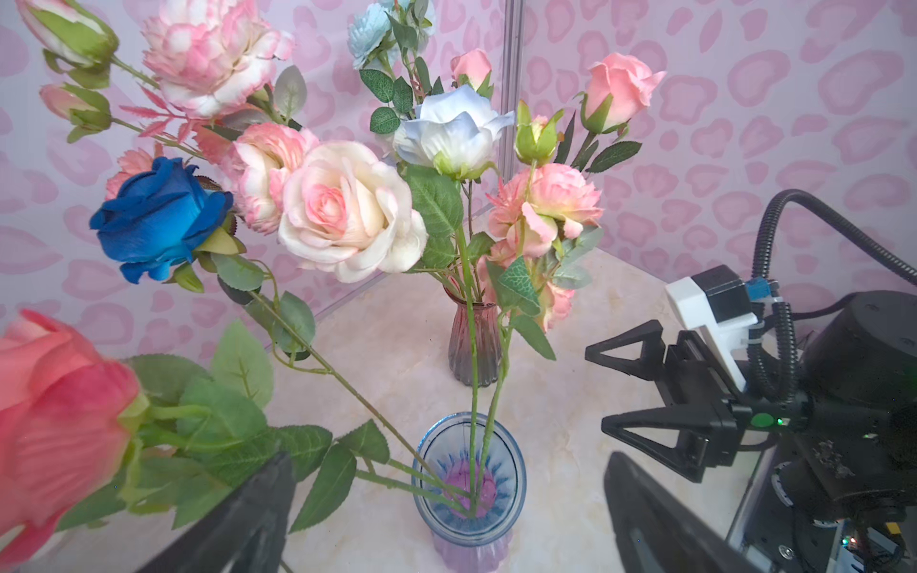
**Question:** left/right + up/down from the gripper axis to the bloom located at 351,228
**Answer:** Left: 2.1 inches; up: 1.4 inches.

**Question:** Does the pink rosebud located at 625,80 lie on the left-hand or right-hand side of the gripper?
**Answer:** Right.

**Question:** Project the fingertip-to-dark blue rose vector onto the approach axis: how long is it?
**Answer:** About 4.0 inches.

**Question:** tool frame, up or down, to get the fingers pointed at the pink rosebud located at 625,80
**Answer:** Up.

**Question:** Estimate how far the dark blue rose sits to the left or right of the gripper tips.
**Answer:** Left: 5.8 inches.

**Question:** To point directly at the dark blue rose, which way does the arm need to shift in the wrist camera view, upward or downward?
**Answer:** Up.

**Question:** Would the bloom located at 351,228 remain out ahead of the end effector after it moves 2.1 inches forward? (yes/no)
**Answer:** Yes.

